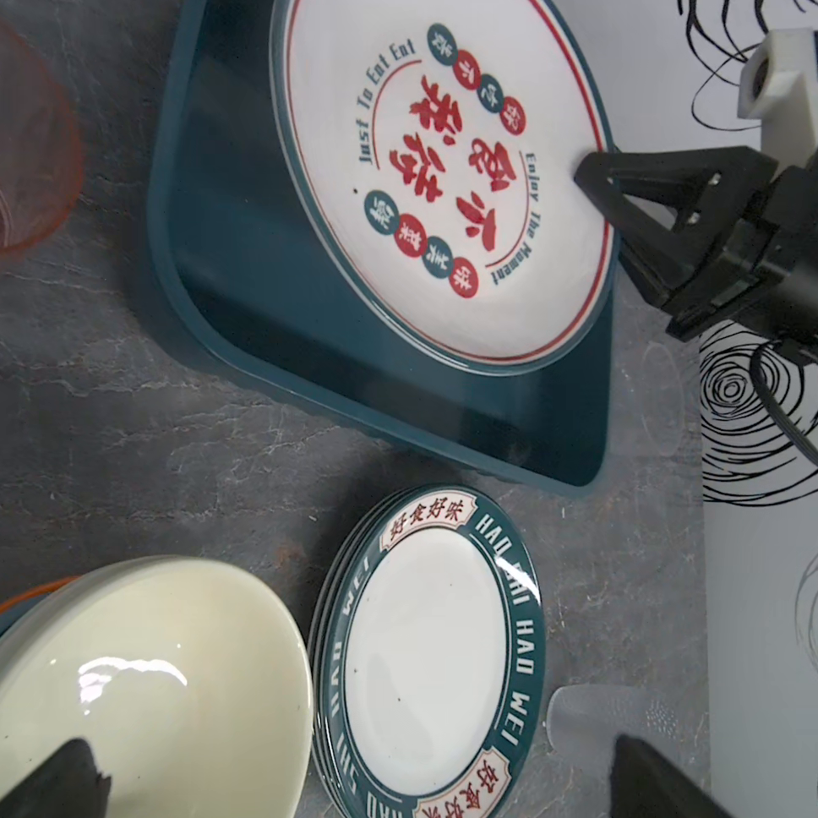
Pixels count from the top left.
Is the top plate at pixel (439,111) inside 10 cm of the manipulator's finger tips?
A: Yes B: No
B
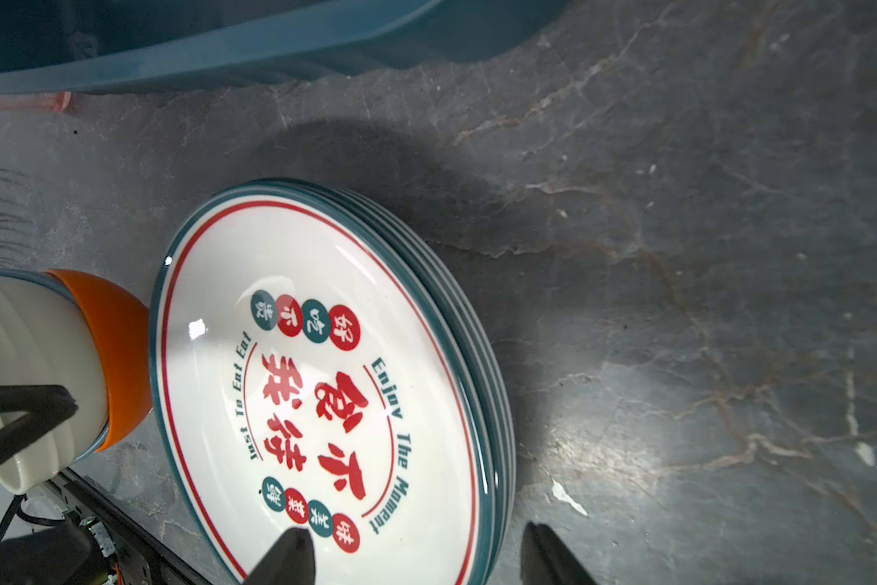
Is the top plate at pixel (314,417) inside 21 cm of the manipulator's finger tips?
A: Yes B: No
A
